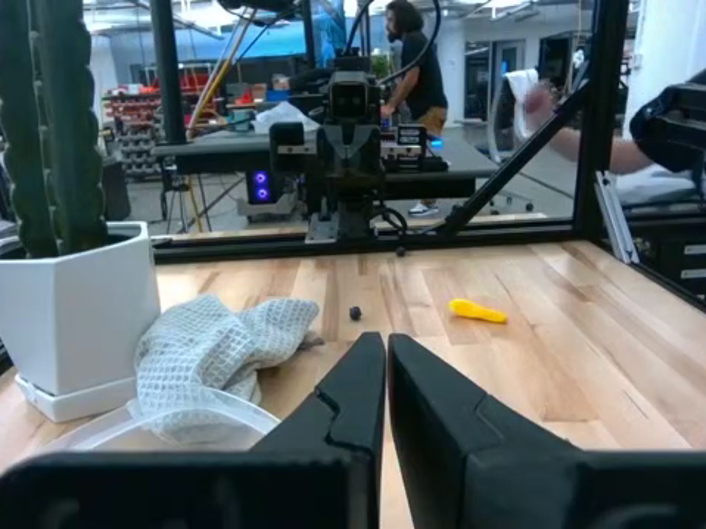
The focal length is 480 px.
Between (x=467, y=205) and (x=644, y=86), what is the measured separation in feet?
10.401

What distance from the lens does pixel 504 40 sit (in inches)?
167.67

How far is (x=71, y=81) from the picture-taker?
348 mm

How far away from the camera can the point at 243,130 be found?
1.345m

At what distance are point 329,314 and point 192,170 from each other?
0.719 m

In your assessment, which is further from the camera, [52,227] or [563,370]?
[563,370]

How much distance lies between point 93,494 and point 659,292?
67.5cm

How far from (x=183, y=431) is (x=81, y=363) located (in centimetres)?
12.5

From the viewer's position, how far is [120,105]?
14.023 feet

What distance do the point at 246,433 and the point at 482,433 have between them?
283 mm

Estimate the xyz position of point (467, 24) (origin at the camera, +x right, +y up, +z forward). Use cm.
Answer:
(101.7, 213.3, 426.3)

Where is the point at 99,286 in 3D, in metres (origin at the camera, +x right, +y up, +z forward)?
(-0.202, -0.018, 0.373)

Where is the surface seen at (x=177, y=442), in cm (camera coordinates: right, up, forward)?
(-12.0, -12.1, 31.9)

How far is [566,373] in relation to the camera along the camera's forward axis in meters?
0.438

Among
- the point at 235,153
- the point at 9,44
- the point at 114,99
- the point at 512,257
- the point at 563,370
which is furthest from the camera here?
the point at 114,99

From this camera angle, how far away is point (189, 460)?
3.5 centimetres

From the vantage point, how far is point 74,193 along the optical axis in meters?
0.372

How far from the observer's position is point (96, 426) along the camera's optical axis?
359mm

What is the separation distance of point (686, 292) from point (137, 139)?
4.669 metres

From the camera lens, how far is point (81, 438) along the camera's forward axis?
1.150 ft

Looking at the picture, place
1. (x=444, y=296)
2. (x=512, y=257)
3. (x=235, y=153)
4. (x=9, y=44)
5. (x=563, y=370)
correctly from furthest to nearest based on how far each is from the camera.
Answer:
(x=235, y=153)
(x=512, y=257)
(x=444, y=296)
(x=563, y=370)
(x=9, y=44)

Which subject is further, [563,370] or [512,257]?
[512,257]

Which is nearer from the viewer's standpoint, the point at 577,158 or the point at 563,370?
the point at 563,370
